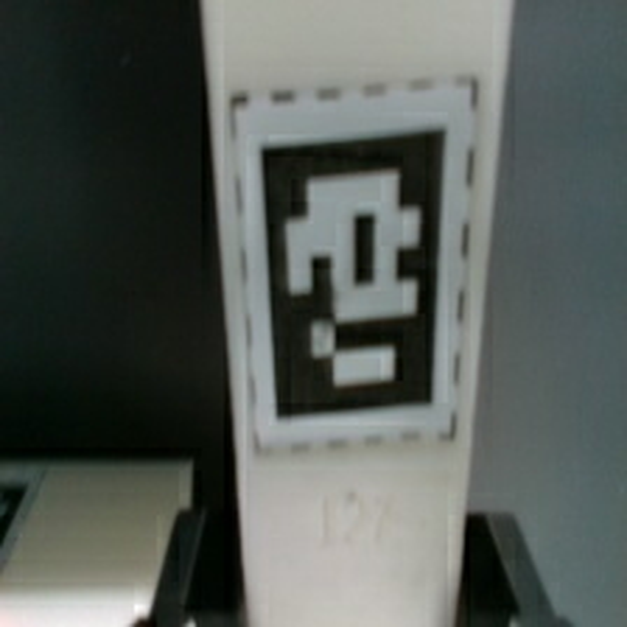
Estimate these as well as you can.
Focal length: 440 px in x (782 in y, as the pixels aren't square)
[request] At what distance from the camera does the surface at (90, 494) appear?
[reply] approx. 11.5 centimeters
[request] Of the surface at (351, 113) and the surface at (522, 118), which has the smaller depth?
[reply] the surface at (351, 113)
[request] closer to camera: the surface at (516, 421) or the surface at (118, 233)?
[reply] the surface at (118, 233)
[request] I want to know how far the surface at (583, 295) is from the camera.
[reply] approx. 14.0 centimeters
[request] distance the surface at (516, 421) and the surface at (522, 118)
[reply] approx. 5.5 centimeters
